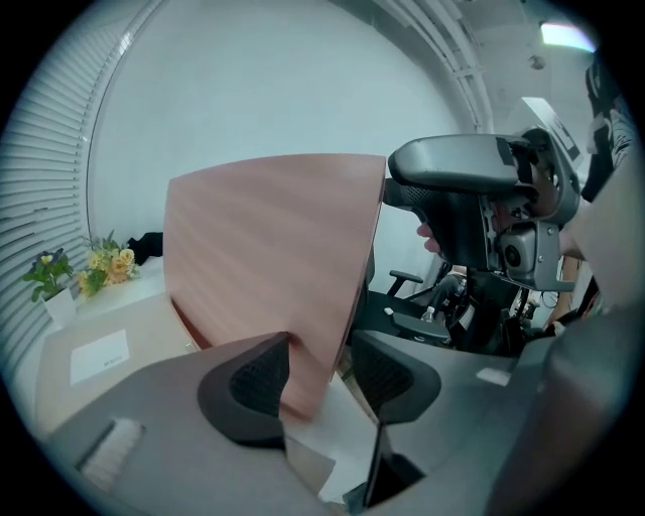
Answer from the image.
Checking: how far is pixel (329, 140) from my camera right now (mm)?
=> 698 mm
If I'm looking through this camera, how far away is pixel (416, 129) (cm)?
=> 96.8 cm
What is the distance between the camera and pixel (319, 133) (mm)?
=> 664 mm
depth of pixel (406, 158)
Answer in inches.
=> 2.4 in
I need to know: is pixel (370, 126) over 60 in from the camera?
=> no
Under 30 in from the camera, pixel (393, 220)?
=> no
